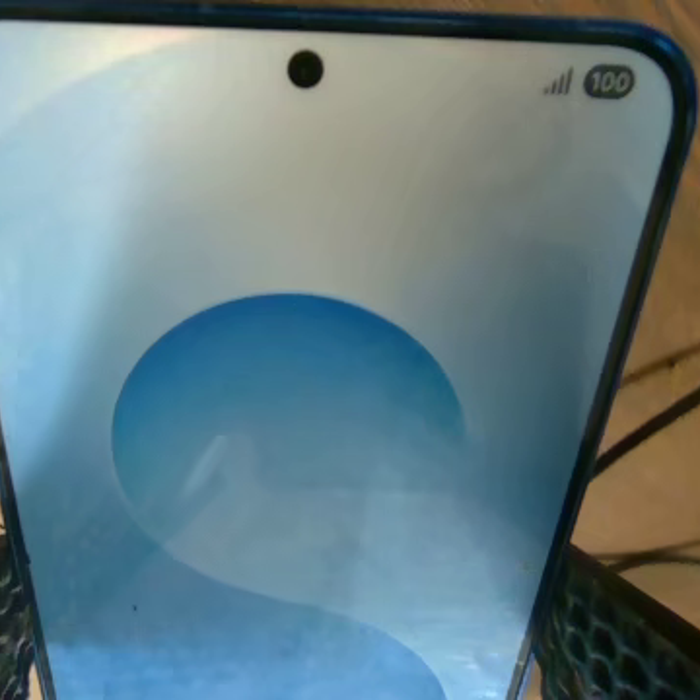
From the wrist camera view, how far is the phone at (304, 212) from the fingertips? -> 6 centimetres
